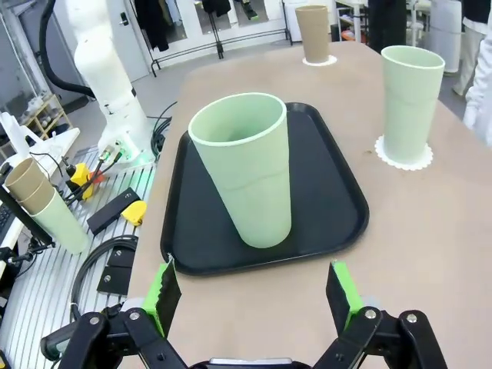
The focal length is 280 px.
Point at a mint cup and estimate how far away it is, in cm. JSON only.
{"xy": [244, 173], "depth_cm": 22.7}
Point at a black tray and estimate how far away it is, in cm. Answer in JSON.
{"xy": [330, 185], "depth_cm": 36.8}
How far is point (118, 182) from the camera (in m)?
0.726
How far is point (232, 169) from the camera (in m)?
0.224
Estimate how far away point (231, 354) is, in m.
0.242
